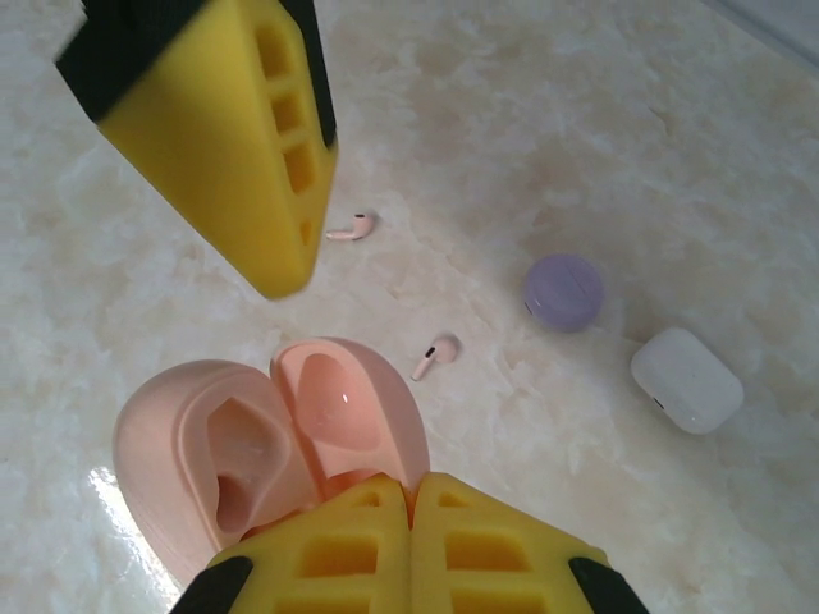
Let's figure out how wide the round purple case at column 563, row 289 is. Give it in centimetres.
4.8

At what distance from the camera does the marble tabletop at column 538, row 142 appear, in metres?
0.368

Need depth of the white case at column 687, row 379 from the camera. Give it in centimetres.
28.6

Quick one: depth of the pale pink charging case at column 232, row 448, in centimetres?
7.9

